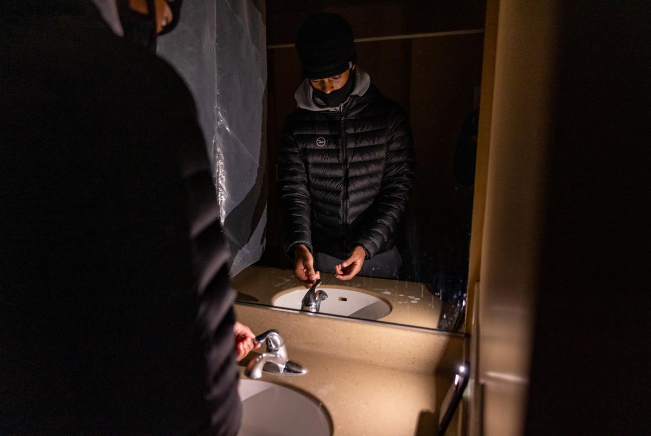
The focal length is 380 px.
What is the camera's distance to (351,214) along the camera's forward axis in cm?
91

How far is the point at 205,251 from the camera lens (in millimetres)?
343

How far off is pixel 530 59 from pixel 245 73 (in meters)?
0.77

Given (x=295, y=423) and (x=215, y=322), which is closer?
(x=215, y=322)

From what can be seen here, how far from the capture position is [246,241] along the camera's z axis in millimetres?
1017

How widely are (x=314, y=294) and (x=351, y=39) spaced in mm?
627

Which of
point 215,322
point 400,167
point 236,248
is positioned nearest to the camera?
point 215,322

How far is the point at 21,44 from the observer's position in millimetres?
318

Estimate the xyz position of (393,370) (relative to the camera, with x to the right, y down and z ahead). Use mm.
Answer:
(176, 394, 976)

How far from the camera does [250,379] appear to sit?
98 centimetres

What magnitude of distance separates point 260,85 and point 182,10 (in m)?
0.25

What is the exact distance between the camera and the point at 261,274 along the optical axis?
1.05m

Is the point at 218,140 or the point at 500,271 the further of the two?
the point at 218,140

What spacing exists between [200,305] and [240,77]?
75 cm

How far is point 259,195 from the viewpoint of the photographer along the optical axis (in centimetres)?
97

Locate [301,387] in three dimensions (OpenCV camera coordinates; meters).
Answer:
(-0.06, 0.42, 0.94)

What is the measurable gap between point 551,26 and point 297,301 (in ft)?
2.99

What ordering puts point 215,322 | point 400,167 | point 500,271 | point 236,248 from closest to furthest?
1. point 215,322
2. point 500,271
3. point 400,167
4. point 236,248

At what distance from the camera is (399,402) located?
0.88 metres

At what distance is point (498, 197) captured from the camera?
0.56 metres

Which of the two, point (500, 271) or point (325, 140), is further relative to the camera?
point (325, 140)

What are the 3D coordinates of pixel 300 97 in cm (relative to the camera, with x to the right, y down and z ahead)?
(-6, -29, 89)

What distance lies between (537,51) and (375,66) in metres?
0.60
